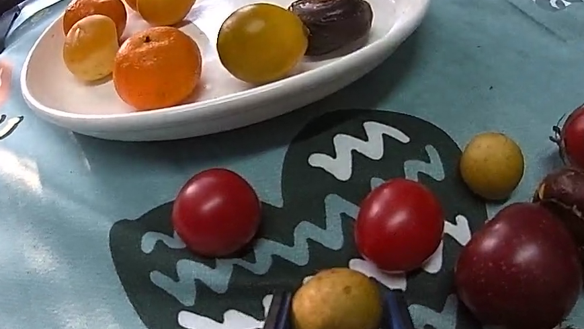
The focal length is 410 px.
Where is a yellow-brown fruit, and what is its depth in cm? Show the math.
Pixel: (336, 315)
Edge pixels: (290, 317), (382, 317)
Span in pixels = 382 - 290 = 92 px
Real span ≈ 2.6 cm
Depth = focal length · real span / span in pixels = 410 · 2.6 / 92 = 11.6 cm
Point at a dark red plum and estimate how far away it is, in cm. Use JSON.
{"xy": [517, 268], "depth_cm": 10.2}
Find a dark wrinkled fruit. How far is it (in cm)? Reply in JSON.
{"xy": [330, 13], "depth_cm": 19.2}
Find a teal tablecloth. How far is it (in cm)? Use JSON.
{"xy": [570, 57], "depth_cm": 21.8}
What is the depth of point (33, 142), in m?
0.193
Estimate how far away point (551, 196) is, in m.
0.117
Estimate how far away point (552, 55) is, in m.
0.219
